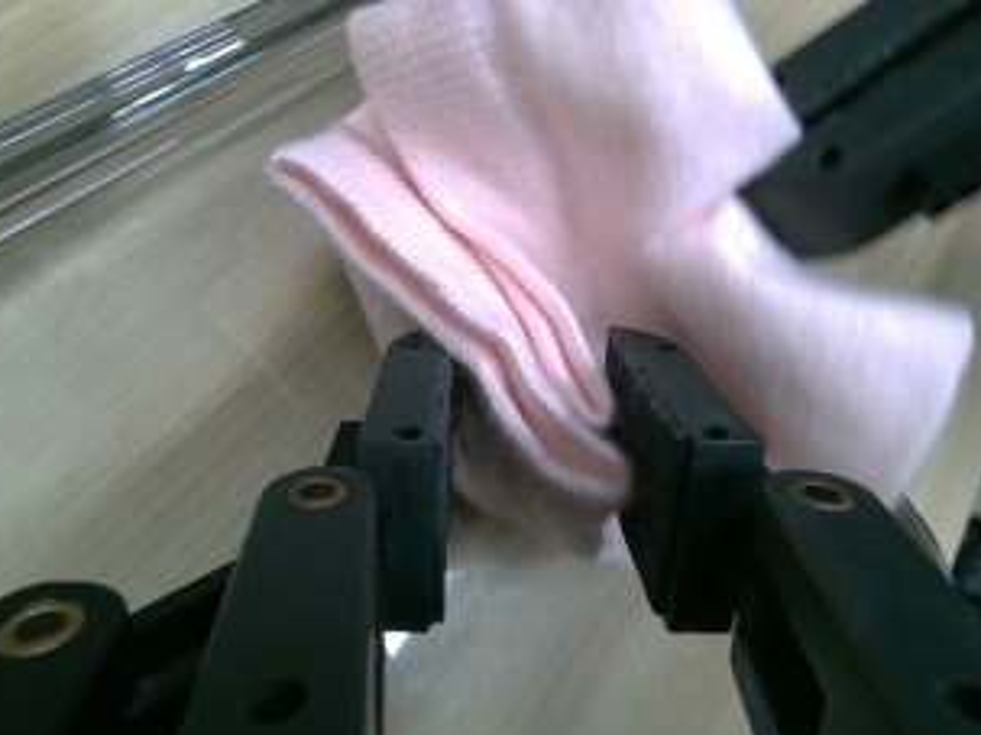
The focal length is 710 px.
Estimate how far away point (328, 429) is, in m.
0.118
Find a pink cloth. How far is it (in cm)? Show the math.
Pixel: (558, 257)
Edges: (471, 375), (795, 128)
Apparent span = sqrt((795 - 471)^2 + (375 - 128)^2) = 407 px
True span: about 5.1 cm
Depth = focal length * true span / apparent span = 710 * 5.1 / 407 = 8.9 cm
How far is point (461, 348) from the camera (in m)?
0.085
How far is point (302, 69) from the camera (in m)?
0.130
